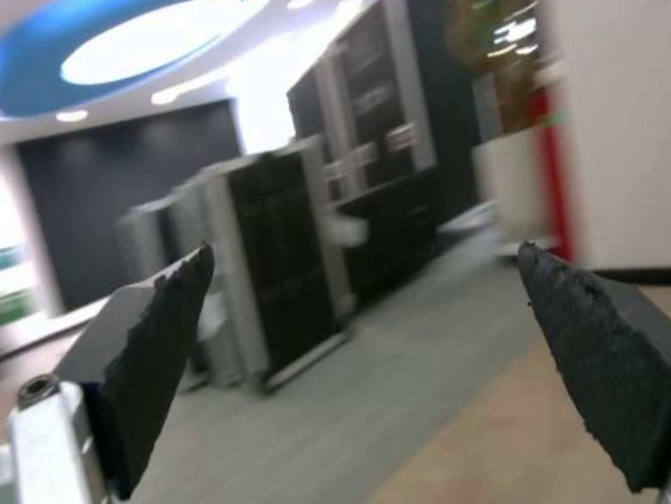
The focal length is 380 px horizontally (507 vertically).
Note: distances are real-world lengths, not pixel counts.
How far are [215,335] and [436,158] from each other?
5.182 feet

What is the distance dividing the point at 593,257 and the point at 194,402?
168.1 centimetres

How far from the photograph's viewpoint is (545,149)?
1539mm

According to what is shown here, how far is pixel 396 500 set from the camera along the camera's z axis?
810mm

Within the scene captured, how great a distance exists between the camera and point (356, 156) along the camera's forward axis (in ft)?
8.961

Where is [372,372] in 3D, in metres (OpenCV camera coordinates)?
(0.136, 0.327, 1.374)

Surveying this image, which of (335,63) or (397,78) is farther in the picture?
(335,63)

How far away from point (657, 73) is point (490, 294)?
0.769 metres

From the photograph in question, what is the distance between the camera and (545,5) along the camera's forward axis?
4.239 ft

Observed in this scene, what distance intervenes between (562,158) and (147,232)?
6.063ft

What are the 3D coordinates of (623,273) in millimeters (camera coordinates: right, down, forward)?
(963, 54, 1253)

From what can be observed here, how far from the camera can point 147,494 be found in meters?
1.203

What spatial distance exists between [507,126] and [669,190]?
761 mm

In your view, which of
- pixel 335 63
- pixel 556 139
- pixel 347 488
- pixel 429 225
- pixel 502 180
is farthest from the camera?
pixel 335 63

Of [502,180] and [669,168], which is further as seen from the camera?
[502,180]

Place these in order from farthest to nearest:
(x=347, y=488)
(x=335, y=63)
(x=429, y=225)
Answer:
(x=335, y=63), (x=429, y=225), (x=347, y=488)

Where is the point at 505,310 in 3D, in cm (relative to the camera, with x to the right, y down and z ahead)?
(63.1, 16.2, 140.1)

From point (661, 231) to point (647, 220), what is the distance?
42mm

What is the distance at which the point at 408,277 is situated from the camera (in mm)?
2208

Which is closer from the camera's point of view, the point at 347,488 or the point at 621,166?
the point at 347,488

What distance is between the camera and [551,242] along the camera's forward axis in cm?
162.7

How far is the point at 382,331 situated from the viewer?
5.429ft

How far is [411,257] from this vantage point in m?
2.132
